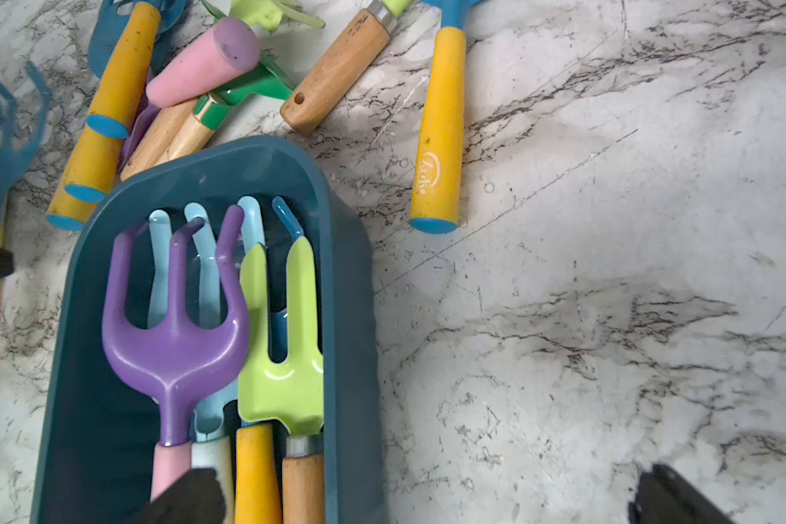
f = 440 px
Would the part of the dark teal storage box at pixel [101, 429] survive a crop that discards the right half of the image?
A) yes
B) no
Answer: A) yes
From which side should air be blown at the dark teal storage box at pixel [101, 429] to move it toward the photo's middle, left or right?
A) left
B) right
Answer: A) left
